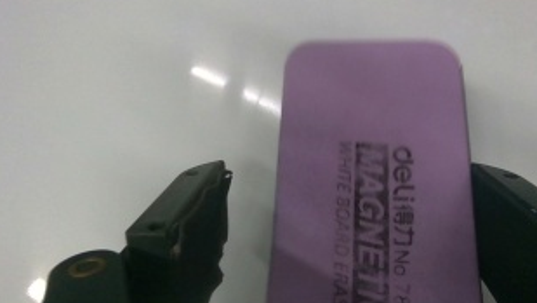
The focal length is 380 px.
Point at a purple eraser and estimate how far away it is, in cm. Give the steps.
Pixel: (376, 296)
Edge pixels: (277, 209), (471, 209)
Size in pixels = 471 - 277 = 194 px
Physical size ≈ 4.8 cm
Distance = focal length × physical size / size in pixels = 380 × 4.8 / 194 = 9.4 cm
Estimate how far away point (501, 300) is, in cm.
8.0
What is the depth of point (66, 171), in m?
0.14
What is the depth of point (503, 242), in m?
0.08
